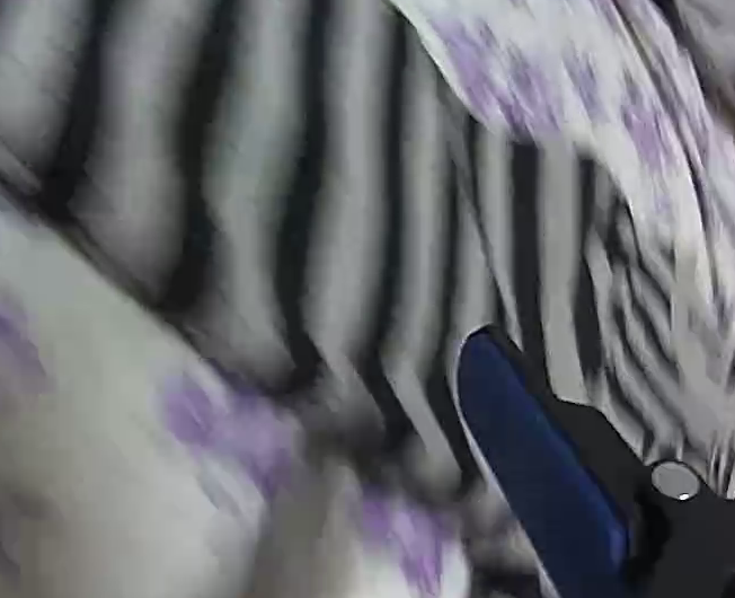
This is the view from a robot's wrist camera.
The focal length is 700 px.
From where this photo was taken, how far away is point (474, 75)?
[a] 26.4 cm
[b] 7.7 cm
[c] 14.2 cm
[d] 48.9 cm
a

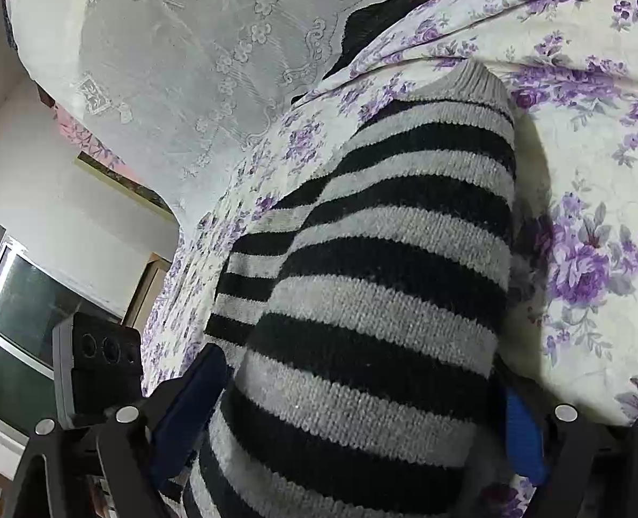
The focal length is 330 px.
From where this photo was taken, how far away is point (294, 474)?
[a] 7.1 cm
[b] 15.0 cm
a

